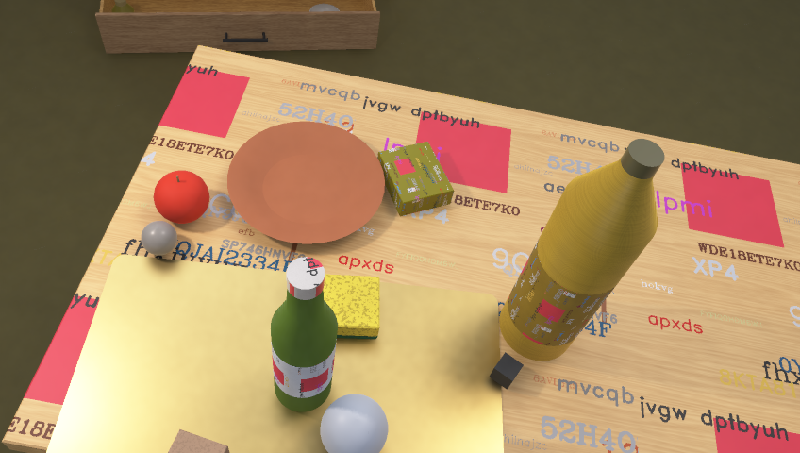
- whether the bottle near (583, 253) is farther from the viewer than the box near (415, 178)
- no
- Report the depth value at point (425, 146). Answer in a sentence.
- By my estimate, point (425, 146) is 90.1 centimeters from the camera.
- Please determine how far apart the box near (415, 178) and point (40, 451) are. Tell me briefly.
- Straight-line distance, the box near (415, 178) to point (40, 451): 50.9 centimeters.
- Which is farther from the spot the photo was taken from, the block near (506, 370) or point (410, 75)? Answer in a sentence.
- When the block near (506, 370) and point (410, 75) are compared by camera distance, the farther is point (410, 75).
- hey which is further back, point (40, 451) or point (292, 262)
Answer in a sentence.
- Seen from the camera, of point (40, 451) and point (292, 262) the further one is point (40, 451).
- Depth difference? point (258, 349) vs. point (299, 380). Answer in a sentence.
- The offset in depth of point (258, 349) relative to point (299, 380) is 10.2 centimeters.
